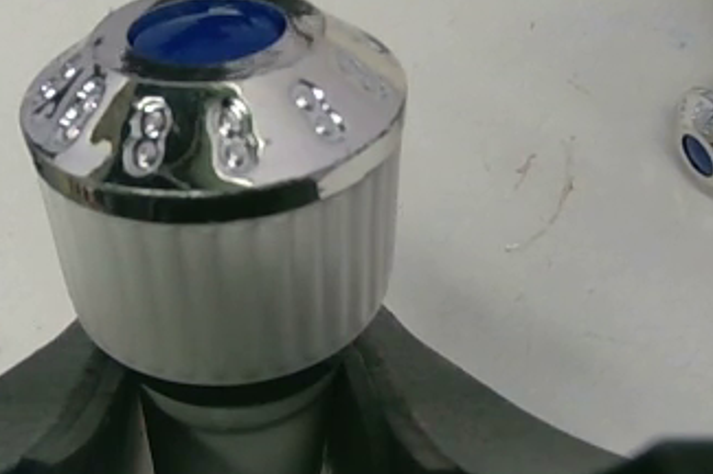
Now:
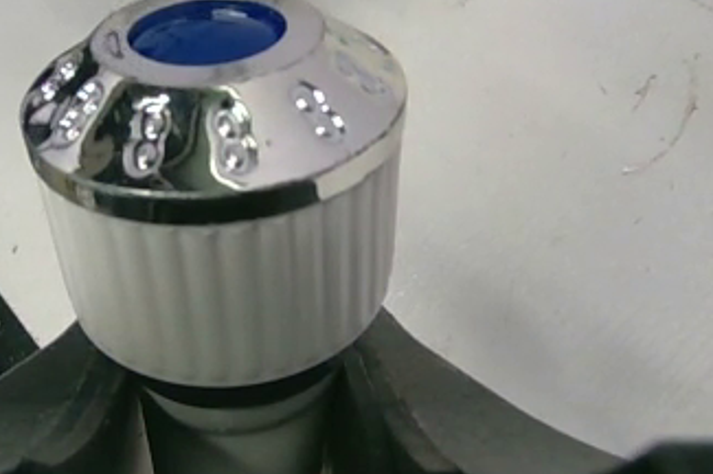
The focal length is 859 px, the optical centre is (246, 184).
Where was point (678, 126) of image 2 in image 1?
[556, 205]
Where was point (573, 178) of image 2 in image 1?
[459, 254]
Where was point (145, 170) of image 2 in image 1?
moved
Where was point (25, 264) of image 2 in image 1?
out of view
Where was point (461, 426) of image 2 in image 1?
on the gripper
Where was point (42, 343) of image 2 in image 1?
out of view
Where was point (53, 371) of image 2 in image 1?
on the gripper
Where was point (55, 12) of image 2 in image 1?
out of view
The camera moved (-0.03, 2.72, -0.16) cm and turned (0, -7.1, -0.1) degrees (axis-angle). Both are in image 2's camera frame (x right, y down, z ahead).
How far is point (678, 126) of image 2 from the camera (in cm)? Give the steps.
Match in image 1: (556, 205)
Lens distortion: small
Without the rotation = (556, 205) rotated by (0, 7.1, 0.1) degrees = (683, 207)
Disparity in y = 207 - 126 = 81 px
Pixels from centre = 207 - 184 = 23 px
Depth = (focal length * move down - pixels from centre * move ahead) / disparity = (859 * 2.72 - 23 * (-0.16)) / 81 = (2336.48 - (-3.68)) / 81 = 2340.16 / 81 = 28.9 cm
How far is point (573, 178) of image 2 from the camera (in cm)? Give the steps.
Match in image 1: (459, 254)
Lens distortion: small
Without the rotation = (459, 254) rotated by (0, 7.1, 0.1) degrees = (576, 257)
Disparity in y = 257 - 178 = 79 px
Pixels from centre = 257 - 184 = 73 px
Depth = (focal length * move down - pixels from centre * move ahead) / disparity = (859 * 2.72 - 73 * (-0.16)) / 79 = (2336.48 - (-11.68)) / 79 = 2348.16 / 79 = 29.7 cm
